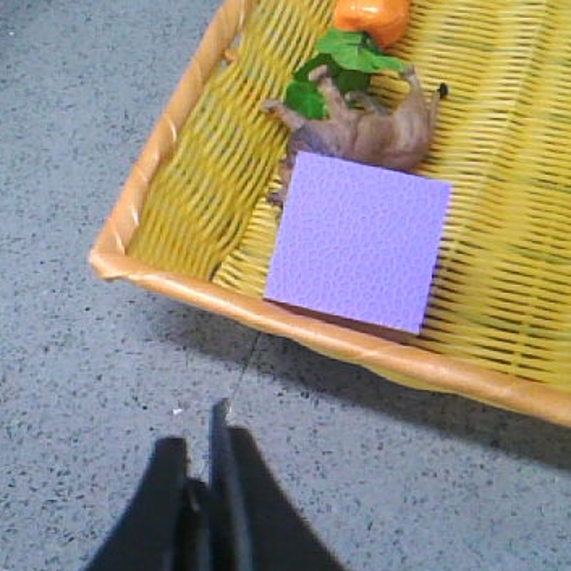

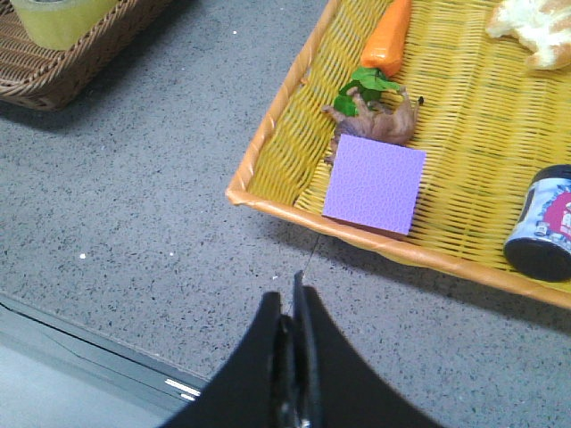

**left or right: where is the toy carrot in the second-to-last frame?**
Right.

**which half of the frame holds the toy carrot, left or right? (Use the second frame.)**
Right.

